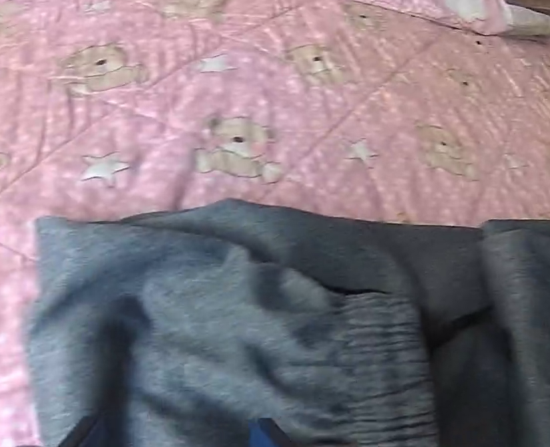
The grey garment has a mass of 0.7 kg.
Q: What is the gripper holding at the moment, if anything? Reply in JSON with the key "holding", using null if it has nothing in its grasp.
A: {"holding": null}
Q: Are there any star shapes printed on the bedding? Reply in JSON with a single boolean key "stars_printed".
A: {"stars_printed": true}
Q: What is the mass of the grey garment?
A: 0.7 kg
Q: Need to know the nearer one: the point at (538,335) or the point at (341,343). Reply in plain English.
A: The point at (341,343) is nearer.
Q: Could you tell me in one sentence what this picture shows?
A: A dark grey garment with a gathered, elastic-looking section lies on a pink quilted cover printed with teddy bears and stars.
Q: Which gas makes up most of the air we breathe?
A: Nitrogen
